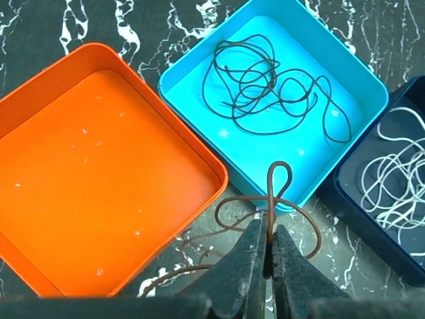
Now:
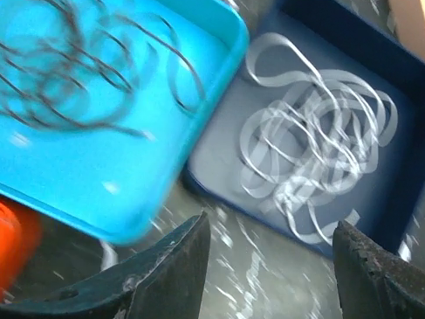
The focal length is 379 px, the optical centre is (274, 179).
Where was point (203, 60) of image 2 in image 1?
[350, 113]
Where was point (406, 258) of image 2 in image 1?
out of view
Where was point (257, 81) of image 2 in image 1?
[381, 137]
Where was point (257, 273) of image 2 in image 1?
[351, 271]
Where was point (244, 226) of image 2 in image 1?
[350, 236]
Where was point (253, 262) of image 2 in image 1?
[351, 262]
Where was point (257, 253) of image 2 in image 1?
[355, 257]
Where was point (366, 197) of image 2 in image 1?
out of view
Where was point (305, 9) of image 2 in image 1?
[422, 95]
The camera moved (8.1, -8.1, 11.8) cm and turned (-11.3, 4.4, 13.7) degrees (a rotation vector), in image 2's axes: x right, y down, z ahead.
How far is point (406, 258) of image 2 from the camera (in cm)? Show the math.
Match in image 1: out of view, so can't triangulate
Estimated depth ≈ 37.0 cm
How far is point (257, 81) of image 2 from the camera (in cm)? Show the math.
Match in image 1: (381, 137)
Lens distortion: small
With the camera's turn undone = (381, 137) rotated by (11.3, -4.4, -13.7) degrees = (332, 39)
Parallax in x = 332 - 257 = 75 px
Pixels from centre = 332 - 274 = 58 px
Depth = (focal length × move right - pixels from centre × move ahead) / parallax = (379 × 8.1 - 58 × 11.8) / 75 = (3069.9 - 684.4) / 75 = 2385.5 / 75 = 31.8 cm
